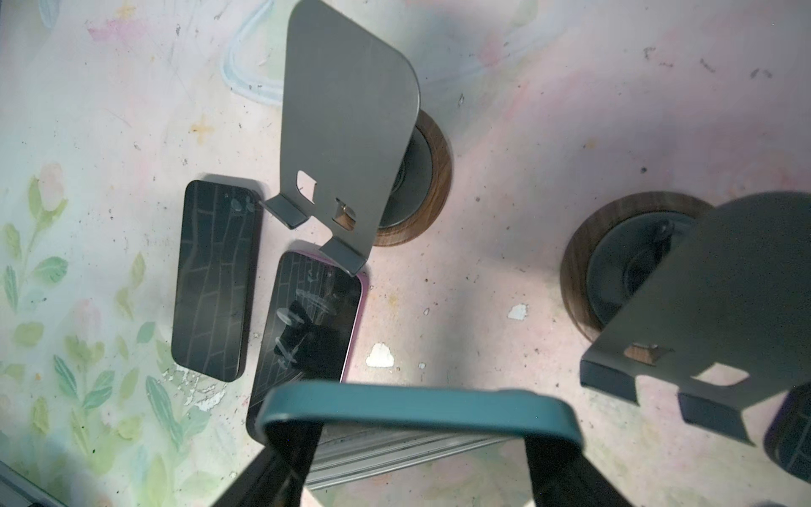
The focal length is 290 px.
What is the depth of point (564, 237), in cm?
18.0
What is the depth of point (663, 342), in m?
0.112
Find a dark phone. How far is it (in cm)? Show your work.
Pixel: (221, 208)
Edges: (204, 374), (225, 185)
Span in the image = √((225 - 204)² + (374 - 185)²) = 190 px
Actual span ≈ 14.8 cm
Distance = focal length · actual span / span in the image = 290 · 14.8 / 190 = 22.6 cm
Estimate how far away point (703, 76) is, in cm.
16.2
